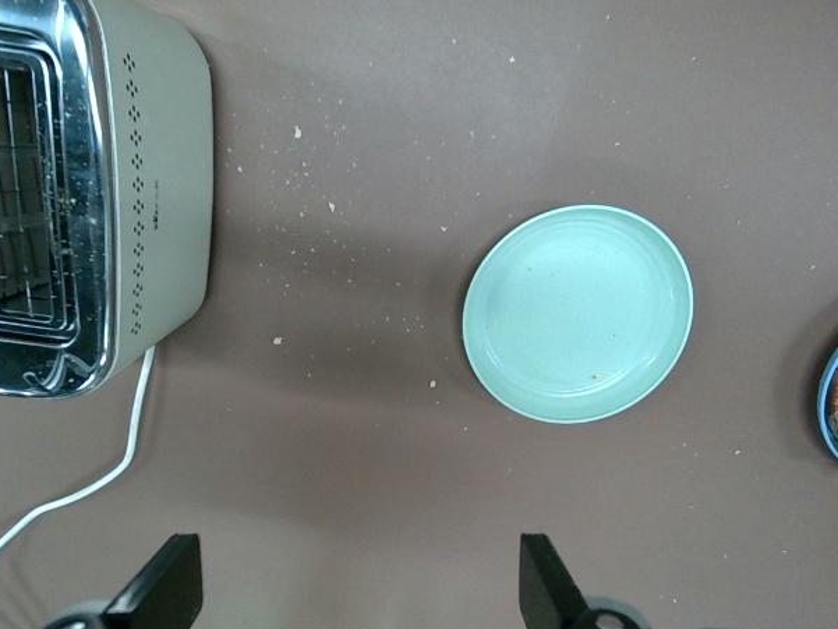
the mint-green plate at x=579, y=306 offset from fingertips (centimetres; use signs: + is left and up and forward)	(-17, 7, 33)
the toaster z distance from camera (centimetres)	27
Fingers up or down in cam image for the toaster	up
